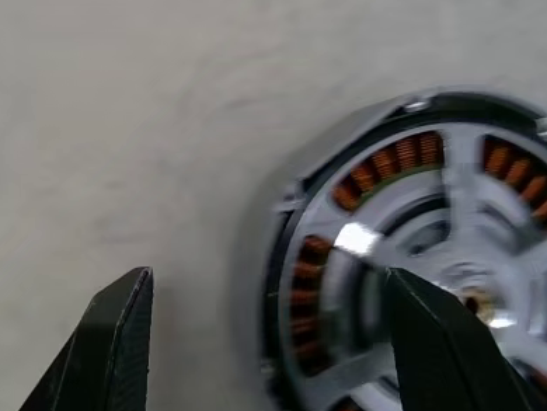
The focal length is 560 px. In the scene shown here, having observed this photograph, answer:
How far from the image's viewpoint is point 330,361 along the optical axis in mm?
106

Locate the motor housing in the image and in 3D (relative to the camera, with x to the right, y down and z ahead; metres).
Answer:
(526, 286), at (0.050, 0.016, 0.117)

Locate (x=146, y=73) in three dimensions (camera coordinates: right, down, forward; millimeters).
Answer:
(-26, -27, 111)

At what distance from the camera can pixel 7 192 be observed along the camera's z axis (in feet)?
0.34

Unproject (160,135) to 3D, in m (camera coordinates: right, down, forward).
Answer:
(-0.023, -0.014, 0.112)

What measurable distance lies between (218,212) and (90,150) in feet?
0.09

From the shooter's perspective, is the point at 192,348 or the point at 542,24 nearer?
the point at 192,348

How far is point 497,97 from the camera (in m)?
0.12

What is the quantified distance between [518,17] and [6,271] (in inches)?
5.18

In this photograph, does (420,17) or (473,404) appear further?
(420,17)

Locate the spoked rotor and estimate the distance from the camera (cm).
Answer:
(469, 241), 11.5 cm

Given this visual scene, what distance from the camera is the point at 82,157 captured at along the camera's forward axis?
107mm

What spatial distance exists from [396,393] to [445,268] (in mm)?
27

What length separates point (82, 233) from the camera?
0.11m

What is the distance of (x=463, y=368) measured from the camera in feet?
0.25

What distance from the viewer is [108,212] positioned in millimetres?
108

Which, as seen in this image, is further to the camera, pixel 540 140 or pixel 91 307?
pixel 540 140

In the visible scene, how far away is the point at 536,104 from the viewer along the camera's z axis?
134 millimetres

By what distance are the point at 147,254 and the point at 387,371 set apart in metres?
0.05
